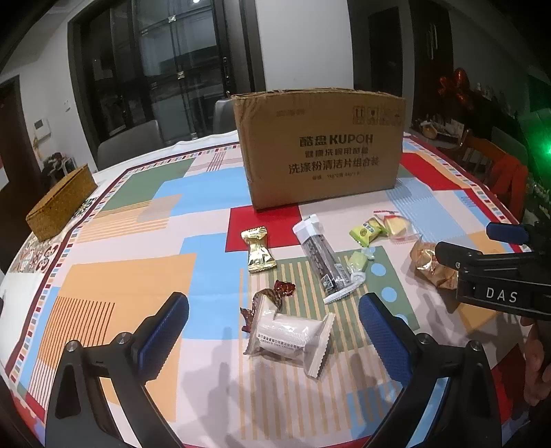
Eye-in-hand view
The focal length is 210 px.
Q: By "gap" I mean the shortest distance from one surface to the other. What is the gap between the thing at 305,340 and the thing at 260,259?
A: About 36 millimeters.
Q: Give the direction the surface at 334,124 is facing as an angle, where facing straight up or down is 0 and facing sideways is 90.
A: About 89 degrees.
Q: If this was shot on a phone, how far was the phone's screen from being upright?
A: About 39 degrees.
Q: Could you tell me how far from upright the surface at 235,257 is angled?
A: About 90 degrees.
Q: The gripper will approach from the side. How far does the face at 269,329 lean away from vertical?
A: About 69 degrees.
